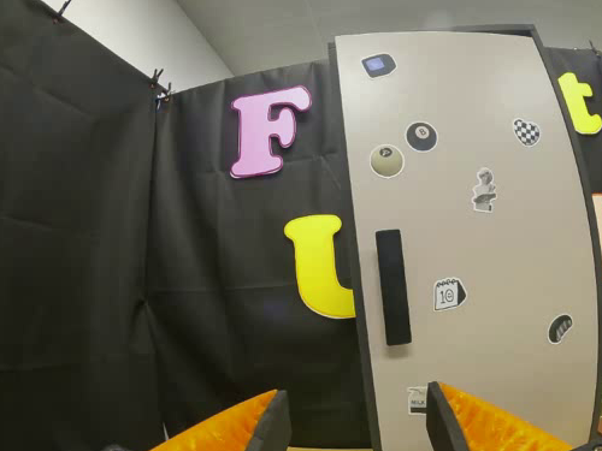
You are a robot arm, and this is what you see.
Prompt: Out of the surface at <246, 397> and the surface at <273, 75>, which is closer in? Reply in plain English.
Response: Out of the surface at <246, 397> and the surface at <273, 75>, closest to the camera is the surface at <246, 397>.

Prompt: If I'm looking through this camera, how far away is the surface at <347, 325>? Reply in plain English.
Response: Relative to the camera, the surface at <347, 325> sits at a depth of 40.0 inches.

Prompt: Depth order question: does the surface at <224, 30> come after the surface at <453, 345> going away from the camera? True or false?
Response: true

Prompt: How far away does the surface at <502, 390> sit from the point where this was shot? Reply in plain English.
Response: From where the picture was taken, the surface at <502, 390> is about 19.2 inches away.

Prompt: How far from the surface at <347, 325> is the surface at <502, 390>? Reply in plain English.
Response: The direct distance between the surface at <502, 390> and the surface at <347, 325> works out to 21.9 inches.

